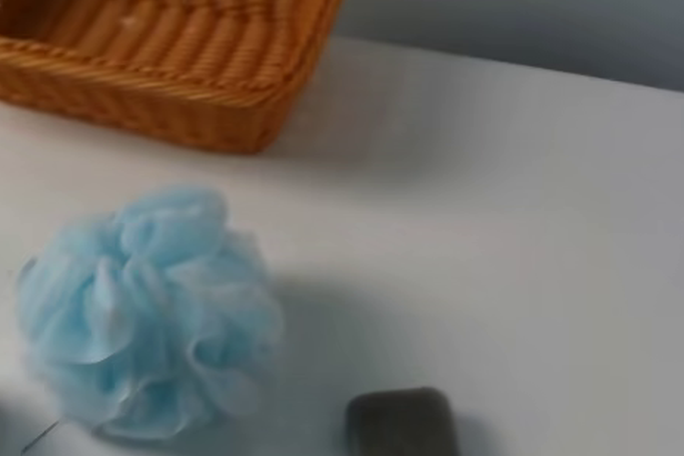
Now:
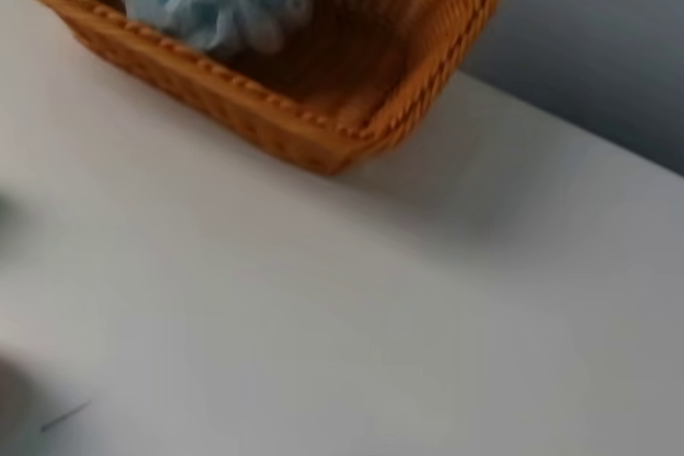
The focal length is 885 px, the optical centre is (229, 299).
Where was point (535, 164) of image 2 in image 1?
[444, 99]
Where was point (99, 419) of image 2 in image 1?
[75, 426]
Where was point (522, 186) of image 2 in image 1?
[437, 121]
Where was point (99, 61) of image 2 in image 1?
[8, 106]
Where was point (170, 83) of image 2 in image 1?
[78, 104]
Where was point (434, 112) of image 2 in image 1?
[337, 78]
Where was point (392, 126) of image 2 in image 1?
[290, 72]
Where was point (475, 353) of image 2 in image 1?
[431, 277]
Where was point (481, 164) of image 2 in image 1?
[393, 111]
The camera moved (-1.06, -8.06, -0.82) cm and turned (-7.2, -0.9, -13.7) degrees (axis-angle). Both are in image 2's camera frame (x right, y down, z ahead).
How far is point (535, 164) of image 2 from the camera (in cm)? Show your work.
In image 1: (444, 99)
Lens distortion: small
Without the rotation = (444, 99) rotated by (7.2, 0.9, 13.7) degrees = (523, 40)
Disparity in y = 40 − 164 = -124 px
Pixels from centre = 40 − 299 = -259 px
Depth = (focal length × move down − pixels from centre × move ahead) / disparity = (885 × (-8.06) − (-259) × (-0.82)) / (-124) = (-7133.1 − 212.38) / (-124) = -7345.48 / (-124) = 59.2 cm
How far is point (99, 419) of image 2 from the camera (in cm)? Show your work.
In image 1: (75, 426)
Lens distortion: small
Without the rotation = (75, 426) rotated by (7.2, 0.9, 13.7) degrees = (78, 277)
Disparity in y = 277 − 419 = -142 px
Pixels from centre = 277 − 299 = -22 px
Depth = (focal length × move down − pixels from centre × move ahead) / disparity = (885 × (-8.06) − (-22) × (-0.82)) / (-142) = (-7133.1 − 18.04) / (-142) = -7151.14 / (-142) = 50.4 cm
